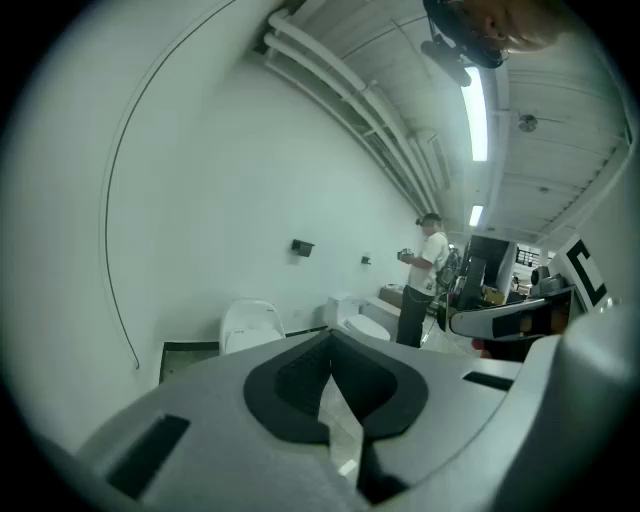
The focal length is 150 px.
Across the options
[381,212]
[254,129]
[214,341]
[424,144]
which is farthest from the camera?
[381,212]

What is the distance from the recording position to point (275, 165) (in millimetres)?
1112

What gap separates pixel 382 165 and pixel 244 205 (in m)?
1.91

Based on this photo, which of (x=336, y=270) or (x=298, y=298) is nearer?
(x=298, y=298)

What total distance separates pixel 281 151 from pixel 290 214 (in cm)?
55.8

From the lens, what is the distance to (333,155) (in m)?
1.45

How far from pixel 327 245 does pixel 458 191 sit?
8.584 feet

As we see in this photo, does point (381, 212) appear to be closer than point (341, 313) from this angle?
No

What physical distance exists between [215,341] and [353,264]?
1.76 meters

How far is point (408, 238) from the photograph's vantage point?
10.156ft

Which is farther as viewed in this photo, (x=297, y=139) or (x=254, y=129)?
(x=297, y=139)

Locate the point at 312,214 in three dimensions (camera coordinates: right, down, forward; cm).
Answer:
(-12.1, -41.3, 144.9)

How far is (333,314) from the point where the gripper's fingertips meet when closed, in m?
1.50

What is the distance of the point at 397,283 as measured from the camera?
124.17 inches

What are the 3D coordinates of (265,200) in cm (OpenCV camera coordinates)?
(-47.7, -45.3, 113.3)

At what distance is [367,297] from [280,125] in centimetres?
240.1

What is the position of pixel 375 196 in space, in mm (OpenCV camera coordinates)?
(733, -871, 2048)

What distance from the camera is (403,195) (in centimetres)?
262.2

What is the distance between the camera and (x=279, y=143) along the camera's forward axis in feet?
3.54

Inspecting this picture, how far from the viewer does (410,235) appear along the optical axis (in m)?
3.14

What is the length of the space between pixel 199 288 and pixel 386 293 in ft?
8.78

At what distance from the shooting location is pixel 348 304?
63.15 inches

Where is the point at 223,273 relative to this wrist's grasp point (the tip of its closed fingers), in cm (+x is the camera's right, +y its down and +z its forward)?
(-78.6, 7.7, 92.4)

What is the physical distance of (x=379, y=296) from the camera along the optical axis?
8.767ft

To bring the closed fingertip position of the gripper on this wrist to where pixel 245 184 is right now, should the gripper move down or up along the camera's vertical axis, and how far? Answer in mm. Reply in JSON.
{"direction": "up", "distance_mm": 600}

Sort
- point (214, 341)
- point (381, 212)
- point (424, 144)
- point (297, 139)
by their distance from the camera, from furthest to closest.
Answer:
point (381, 212)
point (424, 144)
point (297, 139)
point (214, 341)

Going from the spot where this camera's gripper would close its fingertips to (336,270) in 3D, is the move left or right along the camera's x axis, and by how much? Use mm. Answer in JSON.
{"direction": "right", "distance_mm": 134}
